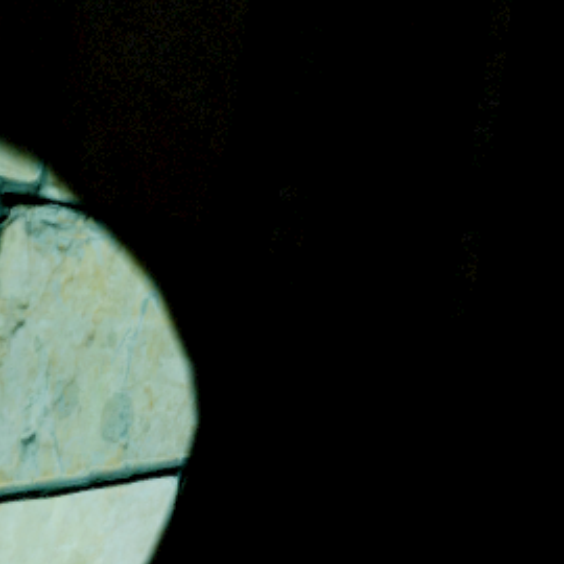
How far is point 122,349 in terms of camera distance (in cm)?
153

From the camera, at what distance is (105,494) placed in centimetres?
155

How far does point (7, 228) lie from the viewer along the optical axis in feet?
4.08

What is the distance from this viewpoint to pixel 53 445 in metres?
1.41
